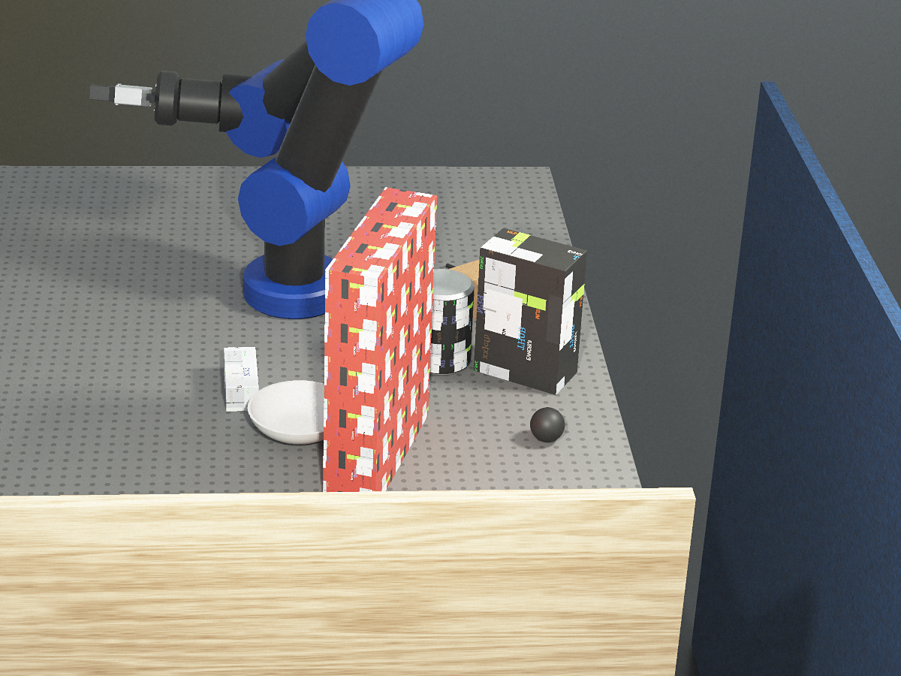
distance camera to the ball at (547, 424) ... 2.33 meters.
nearest to cam (the box at (378, 342)|the surface at (839, 230)) ... The box at (378, 342).
distance camera to the surface at (278, 306) ... 2.57 meters.
farther from lens, the surface at (375, 393) or the surface at (355, 159) ... The surface at (355, 159).
estimated depth of the bowl at (290, 411) ... 2.38 meters.
